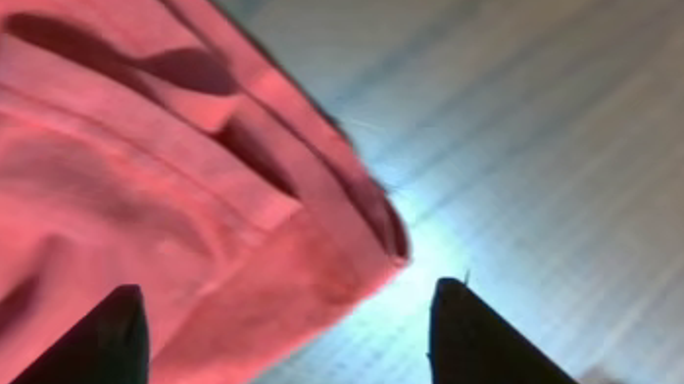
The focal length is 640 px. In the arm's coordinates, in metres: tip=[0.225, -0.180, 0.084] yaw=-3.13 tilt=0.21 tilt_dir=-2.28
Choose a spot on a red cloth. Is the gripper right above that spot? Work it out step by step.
Red cloth: pixel (22, 140)
Where the gripper would land: (239, 132)
Offset right in the picture ~ -0.061 m
Offset up in the picture ~ 0.001 m
Picture right, in the arm's axes = (cos(yaw), sin(yaw)) = (cos(-3.13), sin(-3.13)) = (-1.000, -0.012)
Picture up, in the arm's axes = (-sin(yaw), cos(yaw)) = (0.012, -1.000)
Move = offset right * picture right + offset up * picture up = -0.061 * (-1.000, -0.012) + 0.001 * (0.012, -1.000) = (0.061, 0.000) m
Target = tip + move = (0.225, -0.180) + (0.061, 0.000) = (0.286, -0.180) m
Length of the move = sqrt(0.061**2 + 0.000**2) = 0.061 m
Lined up (within 0.02 m)? 0.061 >= 0.02, so no
